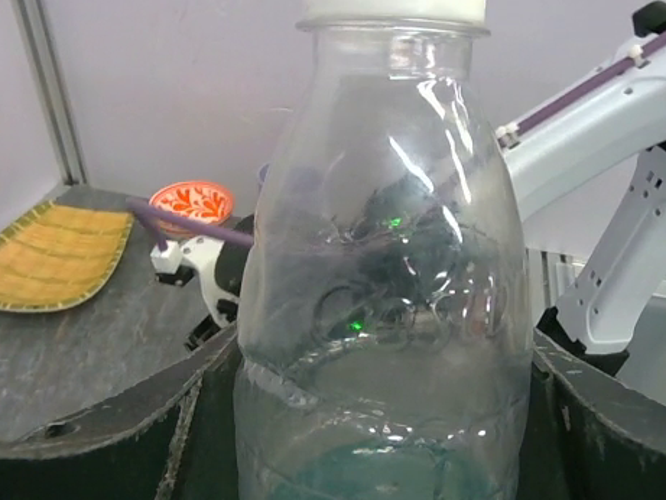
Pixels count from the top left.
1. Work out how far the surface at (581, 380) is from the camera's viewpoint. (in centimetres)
That's 9 centimetres.
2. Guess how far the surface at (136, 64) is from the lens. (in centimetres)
Its depth is about 84 centimetres.
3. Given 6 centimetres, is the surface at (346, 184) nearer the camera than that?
No
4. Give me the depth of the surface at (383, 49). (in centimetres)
9 centimetres from the camera.
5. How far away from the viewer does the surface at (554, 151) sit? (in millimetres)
It's 357 millimetres away.
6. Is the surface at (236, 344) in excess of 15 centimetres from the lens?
No
